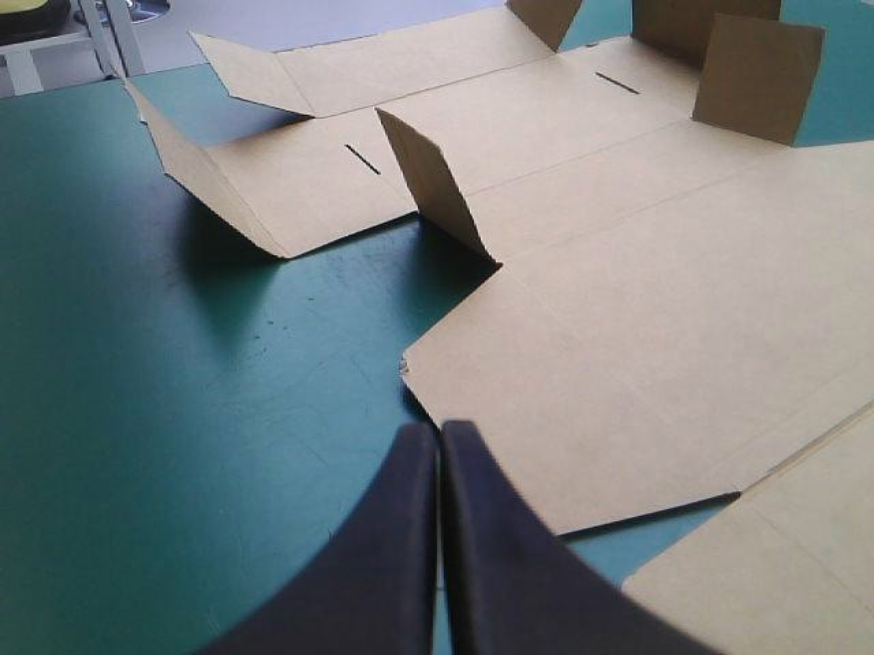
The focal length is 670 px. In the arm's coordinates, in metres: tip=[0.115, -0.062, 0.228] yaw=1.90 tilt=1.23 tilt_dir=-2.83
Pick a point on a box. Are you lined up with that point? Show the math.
Box: at (656, 314)
Spot straight below the gripper: below the image
Offset right in the image: about 0.137 m
Offset up in the image: about 0.224 m
Image right, in the arm's axes = (cos(yaw), sin(yaw)) = (cos(1.90), sin(1.90)) = (-0.323, 0.946)
Image up, in the arm's axes = (-sin(yaw), cos(yaw)) = (-0.946, -0.323)
Move = offset right * image right + offset up * image up = 0.137 * (-0.323, 0.946) + 0.224 * (-0.946, -0.323) = (-0.256, 0.057) m
New position = tip + move = (0.115, -0.062) + (-0.256, 0.057) = (-0.141, -0.005) m
Distance to move = sqrt((-0.256)^2 + 0.057^2) = 0.262 m
Lined up (within 0.02 m)? 0.262 >= 0.02, so no
